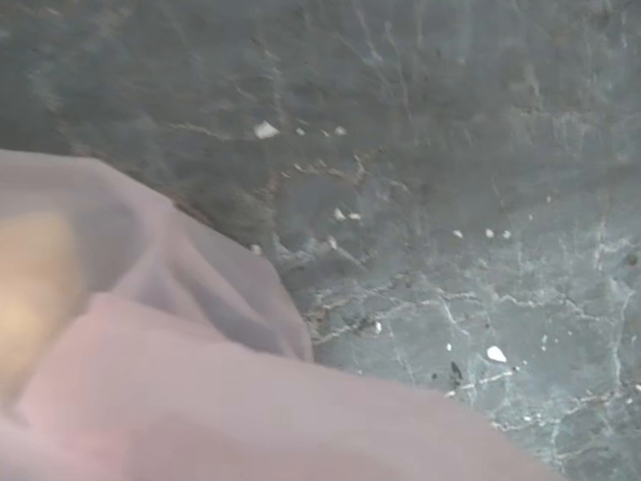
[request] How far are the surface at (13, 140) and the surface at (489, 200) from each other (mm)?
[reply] 163 millimetres
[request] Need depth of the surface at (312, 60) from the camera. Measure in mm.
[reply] 175 millimetres
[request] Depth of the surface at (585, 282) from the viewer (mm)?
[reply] 206 millimetres
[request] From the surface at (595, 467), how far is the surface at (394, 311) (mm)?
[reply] 121 millimetres
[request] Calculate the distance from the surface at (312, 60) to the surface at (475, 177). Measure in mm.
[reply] 73 millimetres
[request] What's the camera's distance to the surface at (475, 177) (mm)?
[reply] 191 millimetres
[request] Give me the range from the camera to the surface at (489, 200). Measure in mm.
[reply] 193 millimetres
